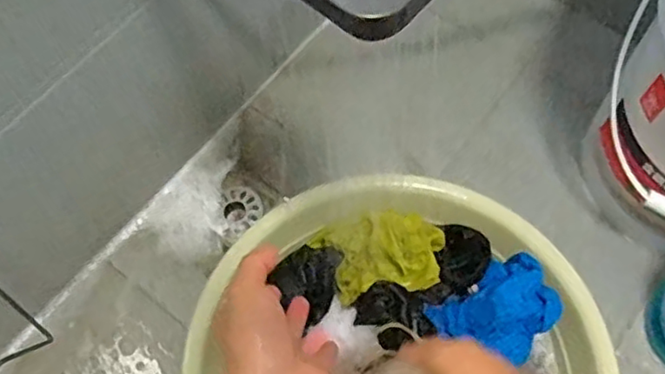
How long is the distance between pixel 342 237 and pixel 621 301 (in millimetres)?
371

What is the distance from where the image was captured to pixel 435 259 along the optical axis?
26.33 inches

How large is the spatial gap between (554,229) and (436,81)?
0.852 feet

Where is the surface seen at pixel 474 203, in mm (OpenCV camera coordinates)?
(147, 17, 664)

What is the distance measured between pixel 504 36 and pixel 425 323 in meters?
0.47

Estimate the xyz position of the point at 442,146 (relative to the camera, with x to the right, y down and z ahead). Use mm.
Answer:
(151, -56, 884)

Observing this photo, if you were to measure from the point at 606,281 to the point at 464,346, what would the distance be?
0.37m

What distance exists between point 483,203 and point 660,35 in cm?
22.1

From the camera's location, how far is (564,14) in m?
0.92

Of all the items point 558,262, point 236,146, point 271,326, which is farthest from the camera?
point 236,146

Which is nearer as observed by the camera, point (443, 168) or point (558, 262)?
point (558, 262)

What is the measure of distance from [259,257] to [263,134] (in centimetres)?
51.7

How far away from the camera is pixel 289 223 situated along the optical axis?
2.160ft

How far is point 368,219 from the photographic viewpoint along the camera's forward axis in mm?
671

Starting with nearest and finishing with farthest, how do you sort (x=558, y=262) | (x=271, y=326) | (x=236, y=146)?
1. (x=271, y=326)
2. (x=558, y=262)
3. (x=236, y=146)

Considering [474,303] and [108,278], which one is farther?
[108,278]

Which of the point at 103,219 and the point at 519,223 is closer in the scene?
the point at 519,223

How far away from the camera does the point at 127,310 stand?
762mm

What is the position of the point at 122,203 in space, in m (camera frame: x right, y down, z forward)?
(-0.256, 0.021, 0.757)

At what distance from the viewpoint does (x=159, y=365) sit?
0.74m

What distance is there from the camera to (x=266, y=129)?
875 mm

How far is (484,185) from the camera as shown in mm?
861

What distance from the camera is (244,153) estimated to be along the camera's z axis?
2.849 feet
